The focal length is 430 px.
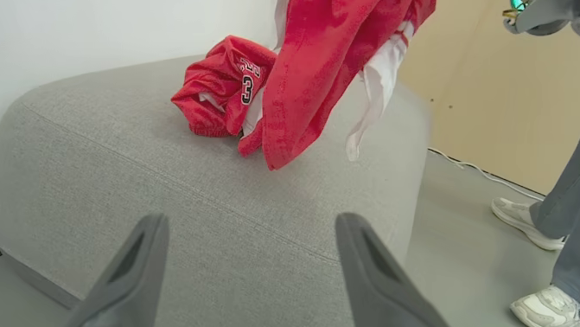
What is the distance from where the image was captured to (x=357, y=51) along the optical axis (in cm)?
33.4

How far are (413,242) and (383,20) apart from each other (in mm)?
911

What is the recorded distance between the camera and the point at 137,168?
0.463 meters

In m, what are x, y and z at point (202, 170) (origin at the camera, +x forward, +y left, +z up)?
(0.465, 0.098, -0.008)

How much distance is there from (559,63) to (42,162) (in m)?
1.728

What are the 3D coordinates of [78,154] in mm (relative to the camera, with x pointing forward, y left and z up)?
(477, 247, 10)

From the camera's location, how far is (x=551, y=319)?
933 mm

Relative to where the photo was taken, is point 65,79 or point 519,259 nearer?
point 65,79

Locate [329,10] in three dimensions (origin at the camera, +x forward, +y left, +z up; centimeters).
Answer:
(32.2, -2.9, 11.5)

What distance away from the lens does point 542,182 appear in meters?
1.735

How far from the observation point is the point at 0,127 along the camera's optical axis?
520 millimetres

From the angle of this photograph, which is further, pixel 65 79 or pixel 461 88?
pixel 461 88

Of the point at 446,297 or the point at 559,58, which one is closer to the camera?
the point at 446,297

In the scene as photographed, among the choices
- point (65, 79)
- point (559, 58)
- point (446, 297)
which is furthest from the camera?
point (559, 58)

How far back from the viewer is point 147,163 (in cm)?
46.4

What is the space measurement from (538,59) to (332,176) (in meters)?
1.452

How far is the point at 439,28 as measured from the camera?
5.504 feet

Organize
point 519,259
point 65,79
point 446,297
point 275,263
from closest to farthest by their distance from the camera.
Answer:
1. point 275,263
2. point 65,79
3. point 446,297
4. point 519,259

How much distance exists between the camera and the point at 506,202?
1.453 m

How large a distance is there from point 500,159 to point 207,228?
1.618 meters

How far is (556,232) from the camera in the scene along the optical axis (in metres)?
1.300

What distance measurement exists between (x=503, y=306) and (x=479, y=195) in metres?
0.629

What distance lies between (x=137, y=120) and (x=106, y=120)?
37 mm
